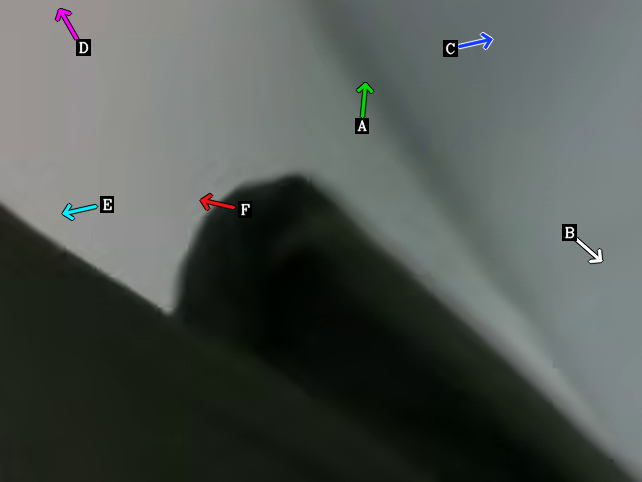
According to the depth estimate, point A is 0.783 metres from the camera.
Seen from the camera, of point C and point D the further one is point C.
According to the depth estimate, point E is 0.394 metres from the camera.
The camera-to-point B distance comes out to 0.984 metres.
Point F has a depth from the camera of 0.488 metres.
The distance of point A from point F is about 0.318 metres.
